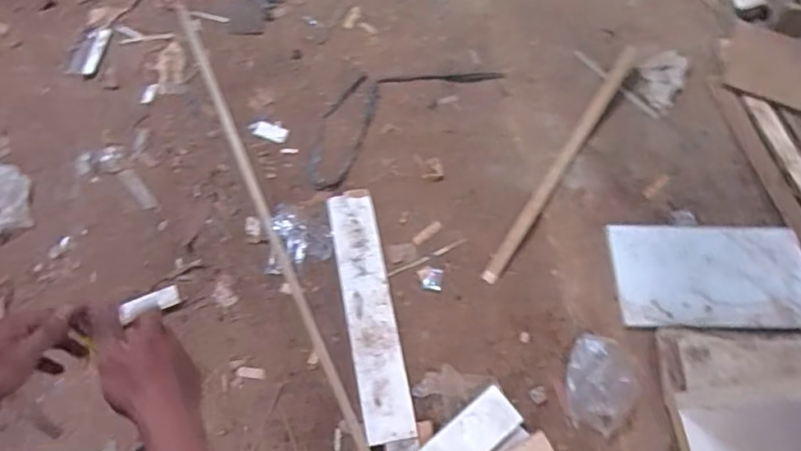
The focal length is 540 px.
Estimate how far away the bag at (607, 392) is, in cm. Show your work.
Edge pixels: (604, 336), (604, 437)
Real size ≈ 25.9 cm
Size in the image = 437 - 336 = 101 px
Distance = focal length · real size / size in the image = 540 · 25.9 / 101 = 138.5 cm
